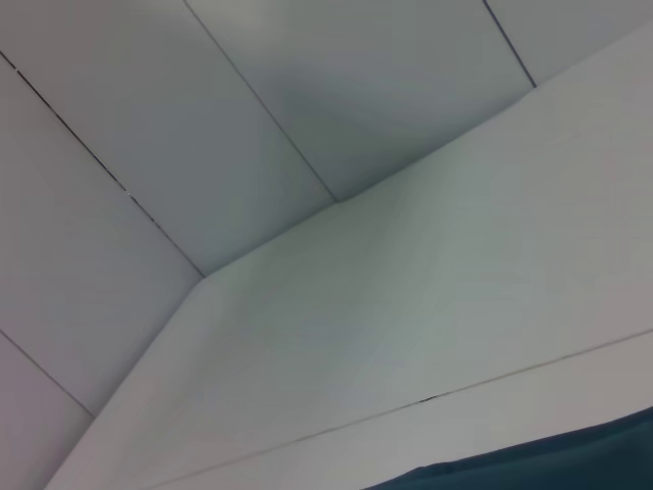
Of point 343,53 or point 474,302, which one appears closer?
point 474,302

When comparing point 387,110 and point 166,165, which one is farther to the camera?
point 166,165

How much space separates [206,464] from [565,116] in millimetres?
577

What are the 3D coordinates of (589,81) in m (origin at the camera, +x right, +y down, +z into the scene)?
(0.329, -0.214, 0.800)

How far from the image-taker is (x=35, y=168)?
110.5 centimetres

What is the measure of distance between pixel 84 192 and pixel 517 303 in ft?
2.97

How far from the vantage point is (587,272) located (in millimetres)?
494

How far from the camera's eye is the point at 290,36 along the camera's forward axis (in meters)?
0.96

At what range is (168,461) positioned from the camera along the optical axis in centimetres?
71.2

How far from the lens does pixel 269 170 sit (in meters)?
1.11

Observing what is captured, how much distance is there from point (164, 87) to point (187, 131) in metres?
0.08

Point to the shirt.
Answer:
(571, 464)

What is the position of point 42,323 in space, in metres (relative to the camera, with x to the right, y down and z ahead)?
(-0.479, 0.124, 1.031)

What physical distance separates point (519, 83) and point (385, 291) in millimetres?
410

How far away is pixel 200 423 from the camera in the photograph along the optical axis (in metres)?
0.74

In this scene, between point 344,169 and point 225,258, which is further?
point 225,258

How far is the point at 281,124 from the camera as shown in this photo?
104.7 centimetres

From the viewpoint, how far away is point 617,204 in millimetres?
542
